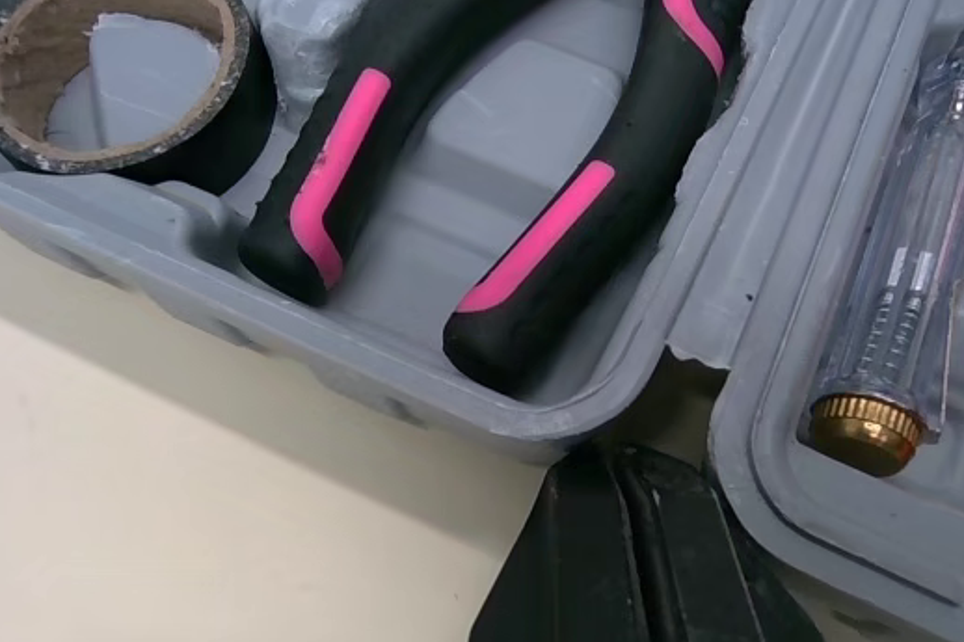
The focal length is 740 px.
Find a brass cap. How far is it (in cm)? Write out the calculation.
Pixel: (871, 436)
Edge pixels: (814, 410), (915, 453)
Apparent span = √((915 - 814)² + (453 - 410)²) = 110 px
Physical span ≈ 1.3 cm
Depth = focal length · physical span / apparent span = 740 · 1.3 / 110 = 8.7 cm
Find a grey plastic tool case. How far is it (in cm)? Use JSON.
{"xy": [736, 291], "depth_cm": 9.2}
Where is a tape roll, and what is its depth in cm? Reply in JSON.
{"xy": [32, 49], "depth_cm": 10.9}
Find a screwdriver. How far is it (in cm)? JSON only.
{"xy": [879, 395], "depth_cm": 8.9}
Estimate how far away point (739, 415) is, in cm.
8.4
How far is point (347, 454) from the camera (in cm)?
10.1
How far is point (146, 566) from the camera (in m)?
0.095
